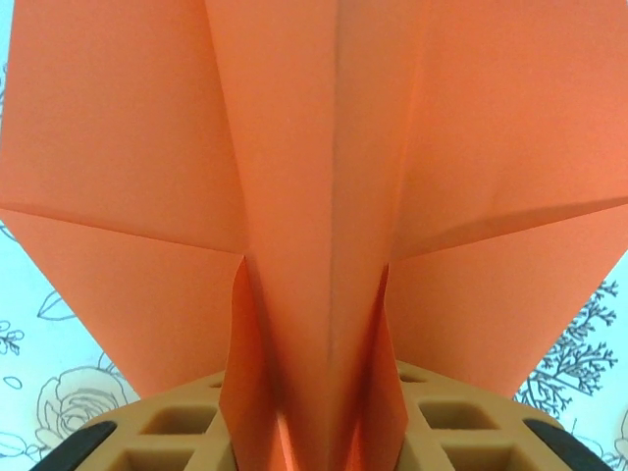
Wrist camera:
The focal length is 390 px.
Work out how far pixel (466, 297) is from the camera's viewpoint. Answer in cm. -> 8.4 centimeters.
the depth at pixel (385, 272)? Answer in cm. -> 8.3 centimeters.
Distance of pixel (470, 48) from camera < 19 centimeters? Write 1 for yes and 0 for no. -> 1
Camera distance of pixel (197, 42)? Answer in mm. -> 78 millimeters.
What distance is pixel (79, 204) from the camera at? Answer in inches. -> 3.3 inches.
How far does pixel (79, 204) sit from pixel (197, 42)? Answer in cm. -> 4.3 centimeters.
